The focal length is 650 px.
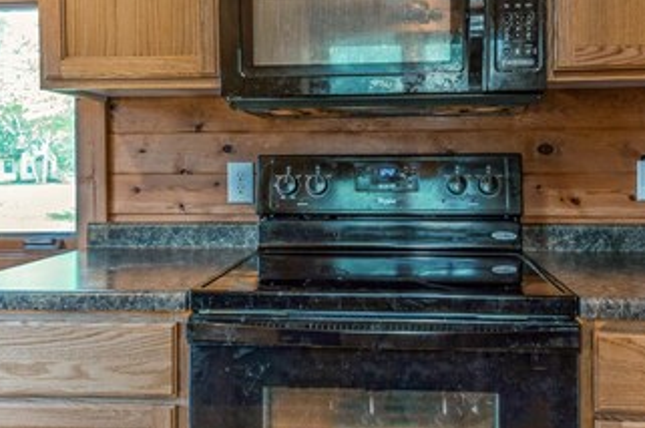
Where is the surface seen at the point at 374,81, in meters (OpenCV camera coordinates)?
(0.12, -0.30, 1.45)

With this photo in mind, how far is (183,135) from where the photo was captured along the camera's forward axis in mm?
1960

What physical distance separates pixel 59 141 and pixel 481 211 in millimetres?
1431

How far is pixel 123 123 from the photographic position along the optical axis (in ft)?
6.51

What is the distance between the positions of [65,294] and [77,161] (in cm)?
75

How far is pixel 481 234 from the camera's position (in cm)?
165

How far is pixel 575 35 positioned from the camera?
4.74ft

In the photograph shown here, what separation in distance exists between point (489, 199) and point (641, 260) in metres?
0.44

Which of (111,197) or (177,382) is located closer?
(177,382)

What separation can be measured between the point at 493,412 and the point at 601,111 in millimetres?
964

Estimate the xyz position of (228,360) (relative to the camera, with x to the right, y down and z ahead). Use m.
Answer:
(-0.18, 0.29, 1.32)

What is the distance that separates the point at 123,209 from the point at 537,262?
120cm

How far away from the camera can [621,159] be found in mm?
1788

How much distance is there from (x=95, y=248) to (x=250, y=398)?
90 centimetres

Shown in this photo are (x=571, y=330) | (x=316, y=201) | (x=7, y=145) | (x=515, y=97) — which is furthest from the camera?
(x=7, y=145)

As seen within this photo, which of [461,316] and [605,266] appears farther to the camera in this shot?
[605,266]

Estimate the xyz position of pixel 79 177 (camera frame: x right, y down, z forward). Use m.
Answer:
(-0.73, -0.11, 2.00)

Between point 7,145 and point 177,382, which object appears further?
point 7,145

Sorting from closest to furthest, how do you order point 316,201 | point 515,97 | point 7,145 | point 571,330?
point 571,330 → point 515,97 → point 316,201 → point 7,145

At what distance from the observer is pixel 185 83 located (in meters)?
1.63

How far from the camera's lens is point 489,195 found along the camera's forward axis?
165cm

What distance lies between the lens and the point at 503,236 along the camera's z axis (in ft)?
5.36

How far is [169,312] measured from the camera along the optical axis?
1.35m
